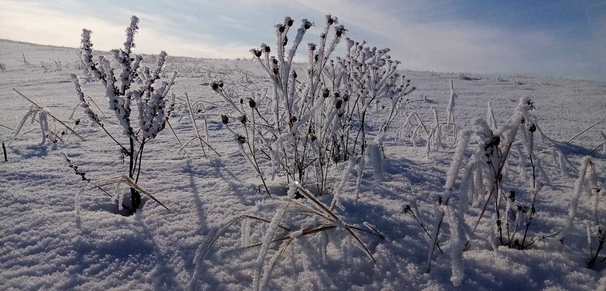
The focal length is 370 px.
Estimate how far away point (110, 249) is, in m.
0.660
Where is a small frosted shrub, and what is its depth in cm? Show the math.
Location: (126, 97)
Opposite edges: (131, 17), (139, 206)
Apparent size = sqrt((139 - 131)**2 + (206 - 17)**2) = 189 px
Real size ~ 42.8 cm
Depth = focal length * real size / apparent size = 370 * 42.8 / 189 = 83.8 cm
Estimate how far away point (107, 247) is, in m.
0.663
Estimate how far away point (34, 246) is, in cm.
65.9
